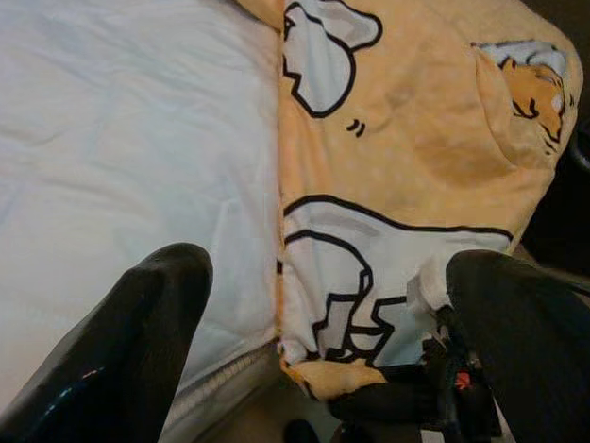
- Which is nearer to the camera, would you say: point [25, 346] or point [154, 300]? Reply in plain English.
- From the camera's viewpoint, the closer of point [25, 346] and point [154, 300] is point [154, 300].
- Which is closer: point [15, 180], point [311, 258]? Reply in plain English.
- Looking at point [15, 180] and point [311, 258], what sits nearer the lens is point [15, 180].
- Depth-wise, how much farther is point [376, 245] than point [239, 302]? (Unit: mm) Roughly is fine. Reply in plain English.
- Seen from the camera, point [376, 245] lies further off than point [239, 302] by about 64 millimetres.
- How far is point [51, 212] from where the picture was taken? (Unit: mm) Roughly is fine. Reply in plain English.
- From the lens, point [51, 212] is about 225 millimetres away.
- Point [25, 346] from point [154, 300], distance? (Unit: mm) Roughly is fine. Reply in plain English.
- The estimated distance from point [154, 300] to point [25, 346] is 175 millimetres.
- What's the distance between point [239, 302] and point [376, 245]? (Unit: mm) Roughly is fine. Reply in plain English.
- distance from point [239, 302] to point [376, 245] is roughly 131 millimetres
